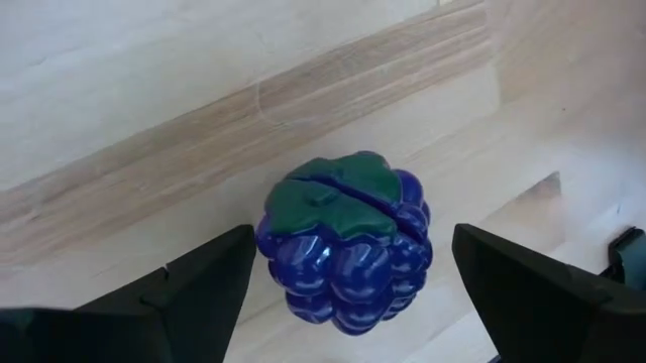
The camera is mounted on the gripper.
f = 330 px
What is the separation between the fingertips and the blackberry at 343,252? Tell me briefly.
0.03 meters from the fingertips.
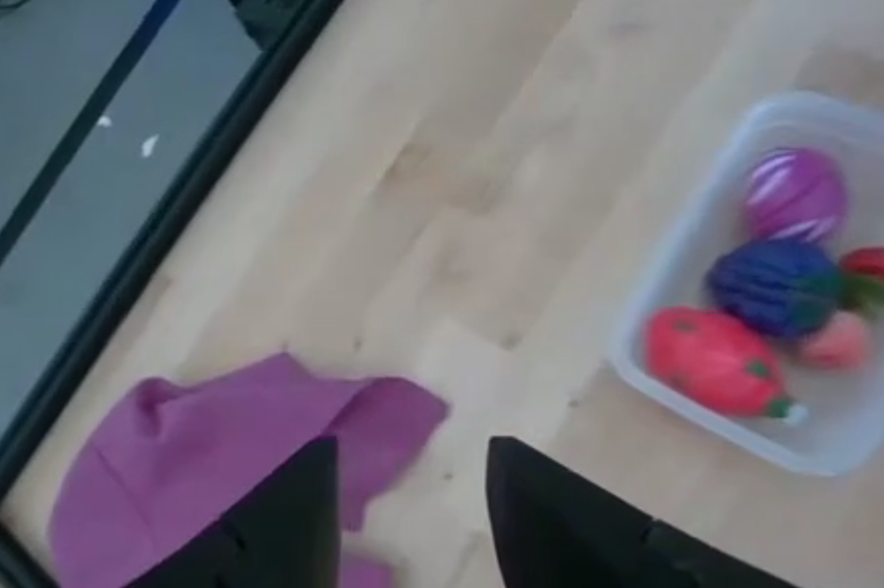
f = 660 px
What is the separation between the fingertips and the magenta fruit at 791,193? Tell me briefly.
0.32 meters from the fingertips.
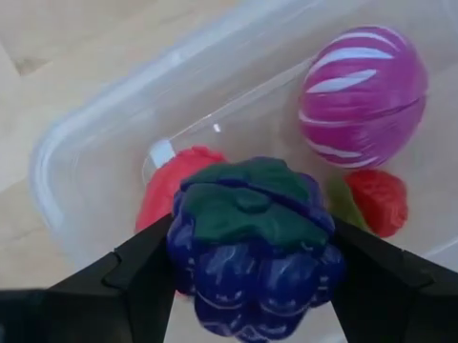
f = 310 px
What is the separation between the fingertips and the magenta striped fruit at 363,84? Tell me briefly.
0.06 meters from the fingertips.
